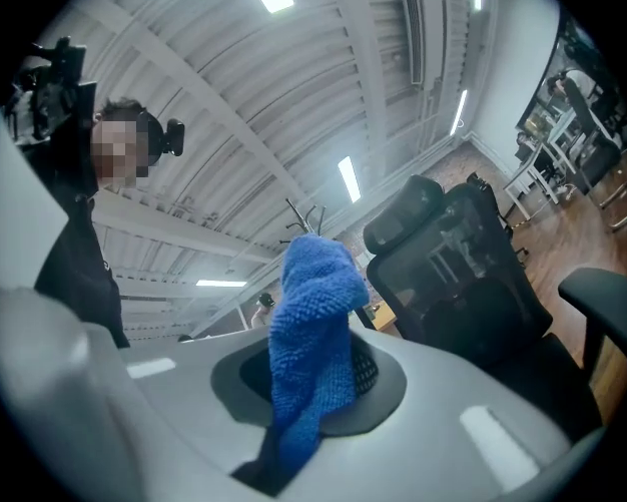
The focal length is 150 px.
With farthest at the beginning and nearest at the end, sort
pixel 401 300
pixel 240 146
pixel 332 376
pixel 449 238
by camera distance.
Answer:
pixel 240 146 > pixel 401 300 > pixel 449 238 > pixel 332 376

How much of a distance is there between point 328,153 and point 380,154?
101.5 cm

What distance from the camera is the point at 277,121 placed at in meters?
1.422

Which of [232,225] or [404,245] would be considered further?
[232,225]

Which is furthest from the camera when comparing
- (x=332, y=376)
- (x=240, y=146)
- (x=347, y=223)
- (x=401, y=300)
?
(x=347, y=223)

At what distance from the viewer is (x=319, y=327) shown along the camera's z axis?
0.070 meters

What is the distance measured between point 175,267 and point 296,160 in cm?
303.7

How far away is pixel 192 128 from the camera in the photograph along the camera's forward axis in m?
1.026

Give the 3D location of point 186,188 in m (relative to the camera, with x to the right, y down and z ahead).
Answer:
(-1.608, -0.781, 1.514)

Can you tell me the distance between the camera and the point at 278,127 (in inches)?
58.76

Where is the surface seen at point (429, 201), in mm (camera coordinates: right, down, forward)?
(379, -159, 414)

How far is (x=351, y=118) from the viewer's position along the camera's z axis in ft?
5.692

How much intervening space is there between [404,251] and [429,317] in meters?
0.249

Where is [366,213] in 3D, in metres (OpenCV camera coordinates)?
(1.235, -0.868, 3.402)

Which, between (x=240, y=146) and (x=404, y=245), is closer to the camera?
(x=404, y=245)

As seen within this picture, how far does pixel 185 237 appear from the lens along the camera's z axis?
1794mm

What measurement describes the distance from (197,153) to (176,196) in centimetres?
66.1

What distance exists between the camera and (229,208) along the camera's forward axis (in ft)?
7.084

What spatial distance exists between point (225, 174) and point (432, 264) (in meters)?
2.226

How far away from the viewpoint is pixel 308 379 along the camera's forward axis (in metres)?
0.064

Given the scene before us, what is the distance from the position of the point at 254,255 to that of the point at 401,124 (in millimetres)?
3872

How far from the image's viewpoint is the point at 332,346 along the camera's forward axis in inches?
2.82

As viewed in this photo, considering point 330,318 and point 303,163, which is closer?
point 330,318
